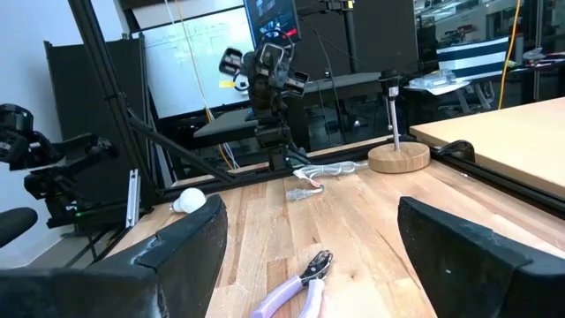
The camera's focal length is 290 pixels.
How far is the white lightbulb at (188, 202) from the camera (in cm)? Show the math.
Real size ≈ 6.7 cm
Edge pixels: (179, 211), (200, 191)
Size in the image = √((200 - 179)² + (211 - 191)²) = 29 px
Distance = focal length · real size / size in the image = 290 · 6.7 / 29 = 67.0 cm
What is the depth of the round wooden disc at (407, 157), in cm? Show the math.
Real size ≈ 13.5 cm
Edge pixels: (368, 157), (429, 157)
Size in the image = 429 - 368 = 61 px
Distance = focal length · real size / size in the image = 290 · 13.5 / 61 = 64.2 cm
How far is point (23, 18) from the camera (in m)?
2.026
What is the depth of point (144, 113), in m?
2.537
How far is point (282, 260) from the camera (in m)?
0.421
